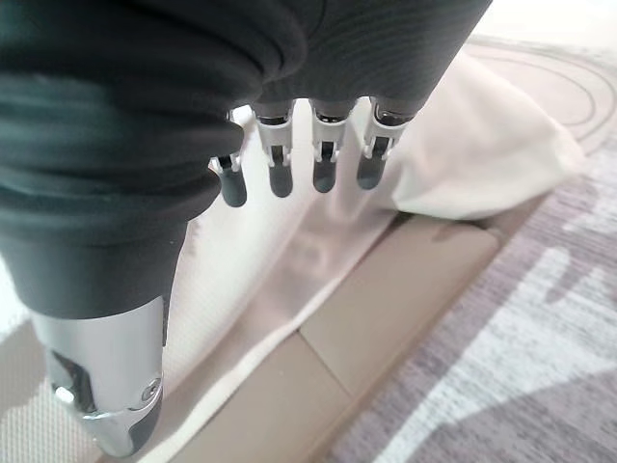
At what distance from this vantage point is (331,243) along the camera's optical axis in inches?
10.82

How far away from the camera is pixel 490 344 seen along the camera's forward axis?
1.223ft

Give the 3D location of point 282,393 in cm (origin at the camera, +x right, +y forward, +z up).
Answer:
(-0.9, 24.3, -11.7)

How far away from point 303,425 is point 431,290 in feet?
0.511

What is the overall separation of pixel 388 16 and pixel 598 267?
19.21 inches

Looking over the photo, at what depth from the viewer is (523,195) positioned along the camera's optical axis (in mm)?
294

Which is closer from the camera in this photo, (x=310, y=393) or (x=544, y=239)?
(x=310, y=393)

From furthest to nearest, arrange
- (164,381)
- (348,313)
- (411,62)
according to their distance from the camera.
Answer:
(348,313) > (164,381) > (411,62)

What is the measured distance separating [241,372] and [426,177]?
238 millimetres

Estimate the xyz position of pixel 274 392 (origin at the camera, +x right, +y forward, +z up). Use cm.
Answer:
(-1.6, 24.4, -11.7)

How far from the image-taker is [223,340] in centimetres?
24.0

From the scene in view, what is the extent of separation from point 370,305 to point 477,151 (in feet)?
0.577

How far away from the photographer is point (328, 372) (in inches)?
9.74

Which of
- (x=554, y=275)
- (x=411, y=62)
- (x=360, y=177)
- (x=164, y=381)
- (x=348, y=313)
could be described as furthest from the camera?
(x=554, y=275)

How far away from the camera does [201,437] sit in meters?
0.233

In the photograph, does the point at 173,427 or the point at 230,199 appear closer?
the point at 230,199

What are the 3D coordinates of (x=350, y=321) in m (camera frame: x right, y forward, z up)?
(0.050, 0.266, -0.066)

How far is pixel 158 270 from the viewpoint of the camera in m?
0.065

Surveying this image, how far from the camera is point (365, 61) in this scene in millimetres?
78

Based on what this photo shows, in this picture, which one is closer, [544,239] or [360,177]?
[360,177]

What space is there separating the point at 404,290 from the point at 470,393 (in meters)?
0.188

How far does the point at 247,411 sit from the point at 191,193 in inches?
8.94

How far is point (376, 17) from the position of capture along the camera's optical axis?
0.065 m
